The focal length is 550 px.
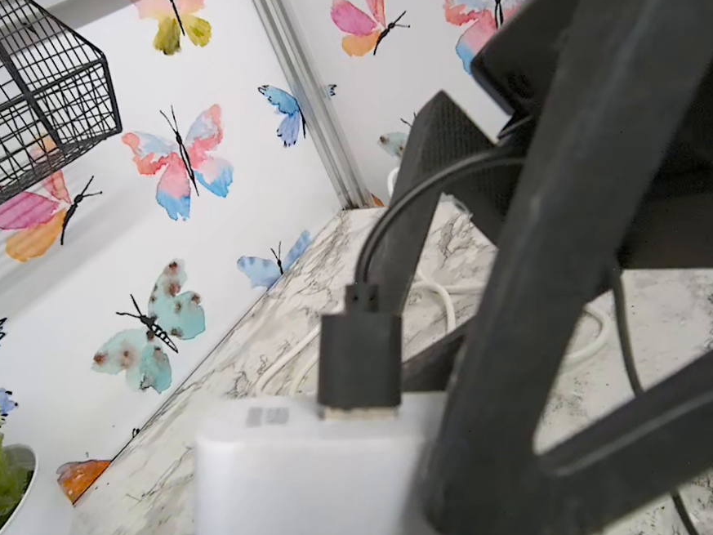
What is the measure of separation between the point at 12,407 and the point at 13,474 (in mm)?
163

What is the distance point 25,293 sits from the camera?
1.731ft

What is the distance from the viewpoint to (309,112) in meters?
0.792

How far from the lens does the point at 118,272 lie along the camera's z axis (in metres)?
0.596

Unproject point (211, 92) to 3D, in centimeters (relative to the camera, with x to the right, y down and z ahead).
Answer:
(-18.3, -20.6, 68.1)

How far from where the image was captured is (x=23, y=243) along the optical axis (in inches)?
20.59

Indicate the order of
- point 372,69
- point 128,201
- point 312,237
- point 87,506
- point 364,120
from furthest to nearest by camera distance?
point 312,237 > point 364,120 > point 372,69 > point 128,201 > point 87,506

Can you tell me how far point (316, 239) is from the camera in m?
0.772

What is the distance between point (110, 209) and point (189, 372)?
202 mm

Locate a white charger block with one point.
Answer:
[319,514]

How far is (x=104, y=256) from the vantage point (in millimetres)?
584

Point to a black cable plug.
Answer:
(360,358)

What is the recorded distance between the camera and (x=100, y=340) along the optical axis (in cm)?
58.2

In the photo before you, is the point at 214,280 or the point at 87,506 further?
the point at 214,280

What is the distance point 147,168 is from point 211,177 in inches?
3.39

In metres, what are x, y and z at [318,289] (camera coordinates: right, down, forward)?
(-0.046, 0.024, 0.663)

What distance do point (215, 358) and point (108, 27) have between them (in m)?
0.358

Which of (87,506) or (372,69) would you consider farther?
(372,69)

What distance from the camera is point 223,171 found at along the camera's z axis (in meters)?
0.698
